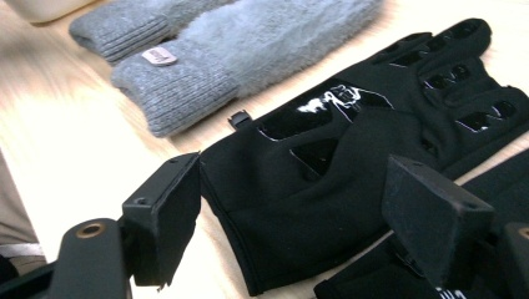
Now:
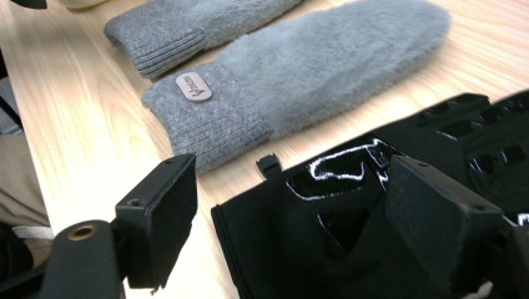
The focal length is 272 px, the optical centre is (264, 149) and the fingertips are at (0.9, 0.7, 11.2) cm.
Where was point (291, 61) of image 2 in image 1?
[249, 23]
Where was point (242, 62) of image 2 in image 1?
[204, 33]
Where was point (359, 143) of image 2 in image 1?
[323, 88]
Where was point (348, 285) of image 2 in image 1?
[326, 200]
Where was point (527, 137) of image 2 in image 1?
[469, 57]
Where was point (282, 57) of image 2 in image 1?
[240, 22]
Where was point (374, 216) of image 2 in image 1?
[343, 140]
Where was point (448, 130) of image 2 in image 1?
[399, 61]
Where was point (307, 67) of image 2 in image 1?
[264, 25]
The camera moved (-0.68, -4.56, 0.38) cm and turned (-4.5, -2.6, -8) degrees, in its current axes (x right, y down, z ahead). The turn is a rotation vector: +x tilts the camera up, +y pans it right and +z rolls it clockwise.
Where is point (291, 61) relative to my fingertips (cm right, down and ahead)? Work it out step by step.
Same point in image 1: (249, 23)
Lens distortion: small
Without the rotation = (249, 23) rotated by (4.5, 2.6, 8) degrees = (281, -4)
Parallax in y = -4 − 61 = -65 px
Pixels from centre = -4 − 149 = -153 px
Depth = (focal length × move down − pixels from centre × move ahead) / parallax = (272 × (-4.56) − (-153) × 0.38) / (-65) = (-1240.32 − (-58.14)) / (-65) = -1182.18 / (-65) = 18.2 cm
Right of the camera = (x − centre x) × depth / focal length = (291 − 264) × 18.2 / 272 = 1.8 cm
Down from the camera = (y − centre y) × depth / focal length = (61 − 149) × 18.2 / 272 = -5.9 cm
Offset = (right, down, depth) − fingertips = (1.8, -5.9, 18.2) − (0.9, 0.7, 11.2) = (0.9, -6.6, 7.0) cm
Would closing now pinch that exact spot? no
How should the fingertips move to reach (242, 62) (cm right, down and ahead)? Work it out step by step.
Same point in image 1: (204, 33)
Lens distortion: small
Without the rotation = (204, 33) rotated by (4.5, 2.6, 8) degrees = (233, 1)
Parallax in y = 1 − 62 = -61 px
Pixels from centre = 1 − 149 = -148 px
Depth = (focal length × move down − pixels from centre × move ahead) / parallax = (272 × (-4.56) − (-148) × 0.38) / (-61) = (-1240.32 − (-56.24)) / (-61) = -1184.08 / (-61) = 19.4 cm
Right of the camera = (x − centre x) × depth / focal length = (242 − 264) × 19.4 / 272 = -1.6 cm
Down from the camera = (y − centre y) × depth / focal length = (62 − 149) × 19.4 / 272 = -6.2 cm
Offset = (right, down, depth) − fingertips = (-1.6, -6.2, 19.4) − (0.9, 0.7, 11.2) = (-2.5, -6.9, 8.2) cm
Would closing now pinch that exact spot? no
